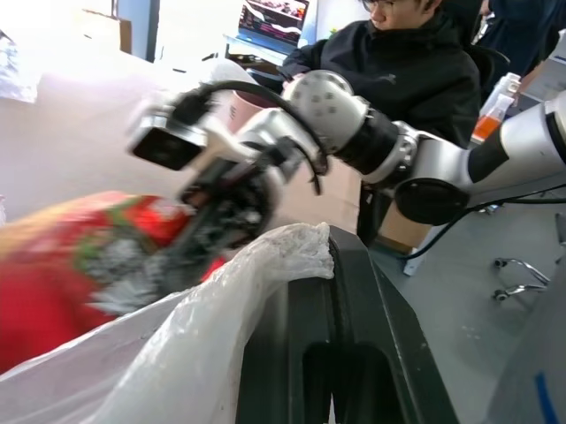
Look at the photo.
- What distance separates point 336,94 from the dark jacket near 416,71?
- approximately 74.8 cm
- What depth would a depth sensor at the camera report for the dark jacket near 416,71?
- approximately 91.0 cm
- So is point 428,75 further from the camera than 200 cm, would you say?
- no
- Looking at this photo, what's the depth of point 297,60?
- approximately 113.1 cm
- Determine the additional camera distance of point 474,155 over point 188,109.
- approximately 9.1 cm
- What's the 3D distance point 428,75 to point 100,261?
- approximately 94.0 cm
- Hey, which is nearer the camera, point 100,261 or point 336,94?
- point 100,261
